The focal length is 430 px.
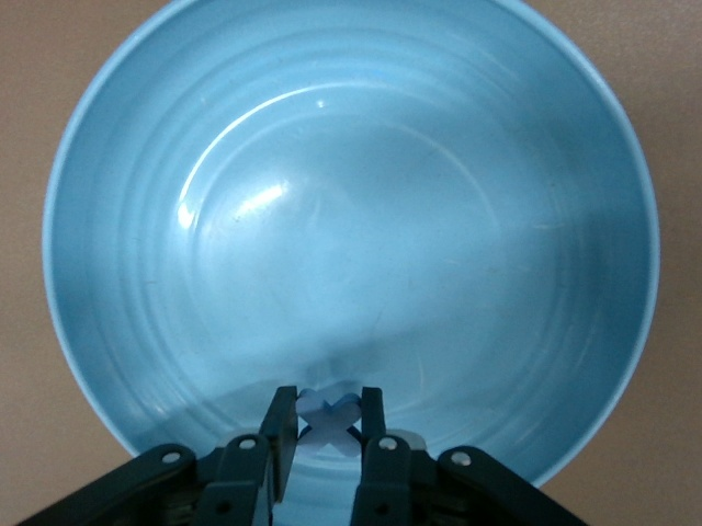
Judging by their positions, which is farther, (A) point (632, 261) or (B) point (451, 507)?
(A) point (632, 261)

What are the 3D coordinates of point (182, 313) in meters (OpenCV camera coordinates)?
(-0.067, 0.018, 0.166)

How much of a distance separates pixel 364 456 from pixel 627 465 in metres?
0.134

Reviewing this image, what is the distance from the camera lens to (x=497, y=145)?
14.6cm

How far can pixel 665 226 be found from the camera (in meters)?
0.155

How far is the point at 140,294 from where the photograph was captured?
162mm

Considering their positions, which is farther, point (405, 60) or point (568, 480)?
point (568, 480)

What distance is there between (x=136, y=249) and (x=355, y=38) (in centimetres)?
10.8

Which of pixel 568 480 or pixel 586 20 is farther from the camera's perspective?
pixel 568 480

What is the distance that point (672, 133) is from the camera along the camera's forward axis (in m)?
0.147

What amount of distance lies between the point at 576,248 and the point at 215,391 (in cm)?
14.9

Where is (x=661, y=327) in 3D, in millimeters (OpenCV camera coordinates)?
(119, 23, 164)

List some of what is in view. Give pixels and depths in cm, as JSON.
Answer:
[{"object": "blue plate", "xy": [132, 219], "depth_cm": 15.4}]

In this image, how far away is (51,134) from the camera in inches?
6.19

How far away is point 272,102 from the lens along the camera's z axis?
0.146 m

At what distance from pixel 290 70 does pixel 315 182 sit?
3.8 centimetres

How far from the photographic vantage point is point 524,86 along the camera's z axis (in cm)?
13.2

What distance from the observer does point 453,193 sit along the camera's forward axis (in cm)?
15.2
